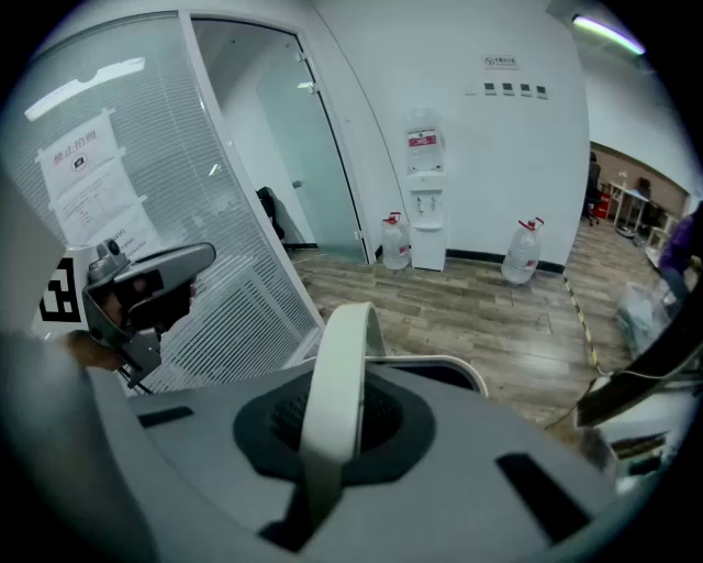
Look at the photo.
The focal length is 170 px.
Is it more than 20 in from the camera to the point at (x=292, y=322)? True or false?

true

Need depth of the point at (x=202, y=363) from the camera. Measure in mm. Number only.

650

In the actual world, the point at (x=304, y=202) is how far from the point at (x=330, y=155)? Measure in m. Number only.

0.770

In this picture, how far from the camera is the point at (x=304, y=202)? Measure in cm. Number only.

191.4

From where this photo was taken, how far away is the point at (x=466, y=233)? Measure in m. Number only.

1.286

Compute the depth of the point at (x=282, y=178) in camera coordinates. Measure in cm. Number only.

201.9

